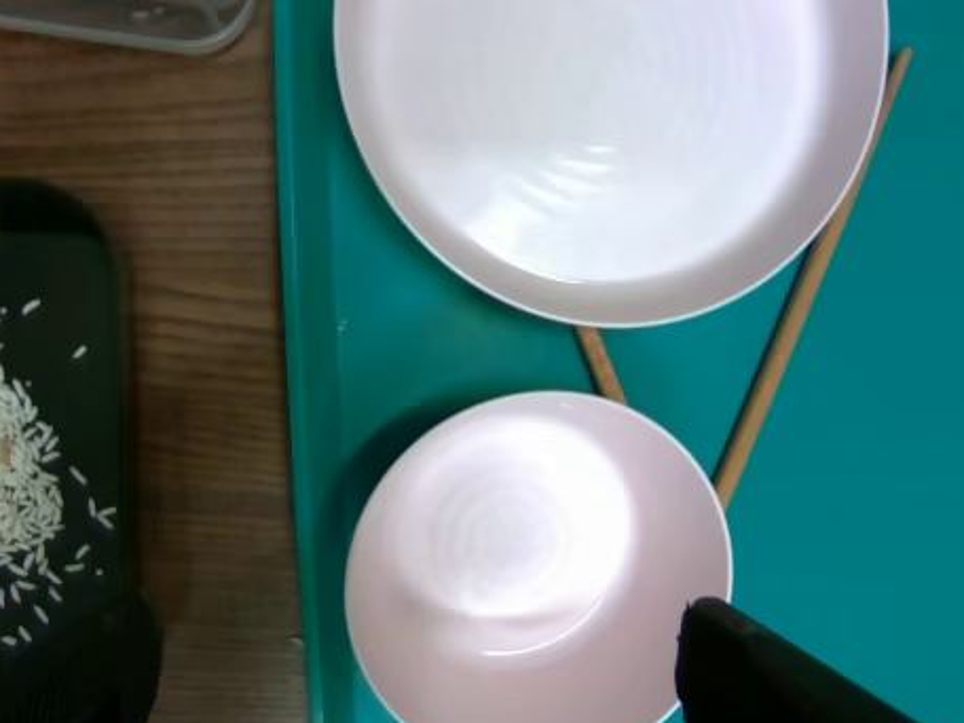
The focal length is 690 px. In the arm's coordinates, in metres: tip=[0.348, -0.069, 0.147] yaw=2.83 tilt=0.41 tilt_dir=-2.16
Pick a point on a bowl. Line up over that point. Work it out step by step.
Bowl: pixel (540, 548)
Where the gripper would land: (368, 450)
Gap right in the picture ≈ 0.062 m
Gap up in the picture ≈ -0.036 m
Picture right, in the arm's axes = (cos(yaw), sin(yaw)) = (cos(2.83), sin(2.83)) = (-0.952, 0.307)
Picture up, in the arm's axes = (-sin(yaw), cos(yaw)) = (-0.307, -0.952)
Move = gap right · picture right + gap up · picture up = 0.062 · (-0.952, 0.307) + (-0.036) · (-0.307, -0.952) = (-0.048, 0.053) m
New position = tip + move = (0.348, -0.069) + (-0.048, 0.053) = (0.300, -0.016) m
Distance to move = √((-0.048)² + 0.053²) = 0.072 m
Already lined up (within 0.02 m)? 0.072 ≥ 0.02, so no
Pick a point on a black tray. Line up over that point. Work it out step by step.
Black tray: pixel (47, 261)
Where the gripper would land: (368, 450)
Gap right in the picture ≈ -0.107 m
Gap up in the picture ≈ 0.064 m
Picture right, in the arm's axes = (cos(yaw), sin(yaw)) = (cos(2.83), sin(2.83)) = (-0.952, 0.307)
Picture up, in the arm's axes = (-sin(yaw), cos(yaw)) = (-0.307, -0.952)
Move = gap right · picture right + gap up · picture up = -0.107 · (-0.952, 0.307) + 0.064 · (-0.307, -0.952) = (0.082, -0.094) m
New position = tip + move = (0.348, -0.069) + (0.082, -0.094) = (0.430, -0.163) m
Distance to move = √(0.082² + (-0.094)²) = 0.125 m
Already lined up (within 0.02 m)? 0.125 ≥ 0.02, so no
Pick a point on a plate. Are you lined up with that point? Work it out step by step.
Plate: pixel (612, 140)
Where the gripper would land: (368, 450)
Gap right in the picture ≈ 0.085 m
Gap up in the picture ≈ 0.110 m
Picture right, in the arm's axes = (cos(yaw), sin(yaw)) = (cos(2.83), sin(2.83)) = (-0.952, 0.307)
Picture up, in the arm's axes = (-sin(yaw), cos(yaw)) = (-0.307, -0.952)
Move = gap right · picture right + gap up · picture up = 0.085 · (-0.952, 0.307) + 0.110 · (-0.307, -0.952) = (-0.115, -0.079) m
New position = tip + move = (0.348, -0.069) + (-0.115, -0.079) = (0.233, -0.148) m
Distance to move = √((-0.115)² + (-0.079)²) = 0.140 m
Lined up (within 0.02 m)? 0.140 ≥ 0.02, so no
